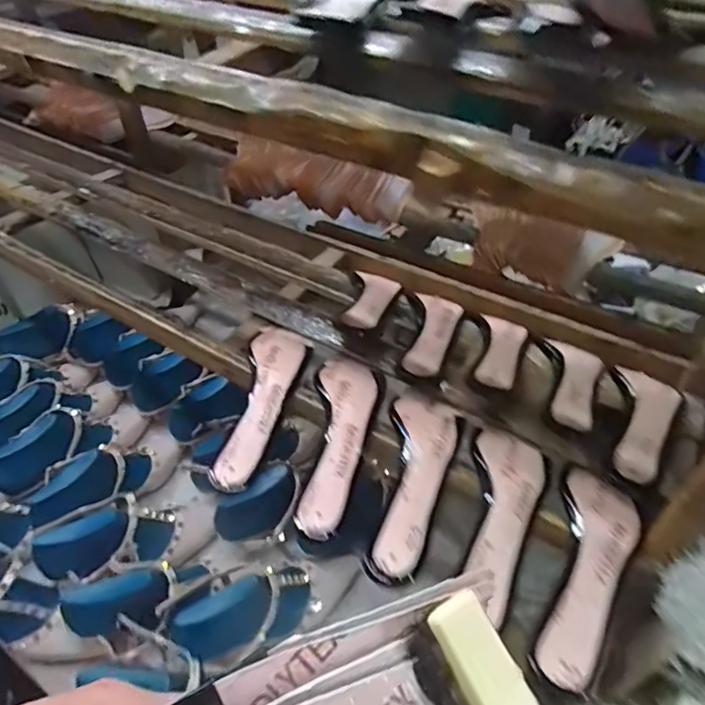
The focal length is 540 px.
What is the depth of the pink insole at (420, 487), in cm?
50.6
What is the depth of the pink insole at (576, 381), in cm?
54.8
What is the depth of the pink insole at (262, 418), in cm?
56.4
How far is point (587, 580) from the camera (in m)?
0.434
